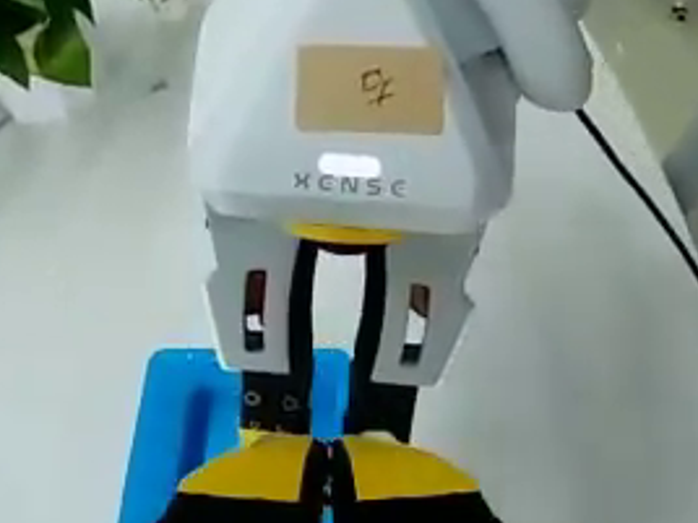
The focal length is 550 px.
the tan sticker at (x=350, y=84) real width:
15 millimeters
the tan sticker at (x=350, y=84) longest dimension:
25 millimeters
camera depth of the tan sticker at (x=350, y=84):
94 millimeters
